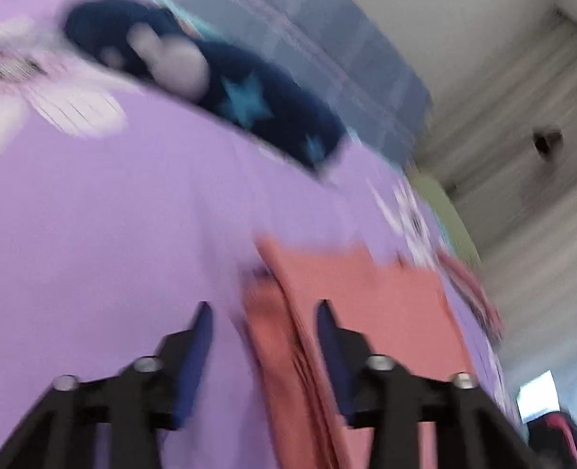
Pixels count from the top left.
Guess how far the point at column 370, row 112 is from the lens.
roughly 105.9 centimetres

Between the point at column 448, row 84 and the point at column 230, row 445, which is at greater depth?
the point at column 448, row 84

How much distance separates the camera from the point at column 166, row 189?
roughly 16.5 centimetres

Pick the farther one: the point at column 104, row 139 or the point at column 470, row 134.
the point at column 470, row 134

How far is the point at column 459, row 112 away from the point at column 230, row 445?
roughly 187.6 centimetres

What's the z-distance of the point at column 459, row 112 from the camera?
roughly 142.2 centimetres

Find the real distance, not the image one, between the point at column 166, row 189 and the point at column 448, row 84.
roughly 182.1 centimetres

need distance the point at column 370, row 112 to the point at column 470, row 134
roughly 77.0 centimetres

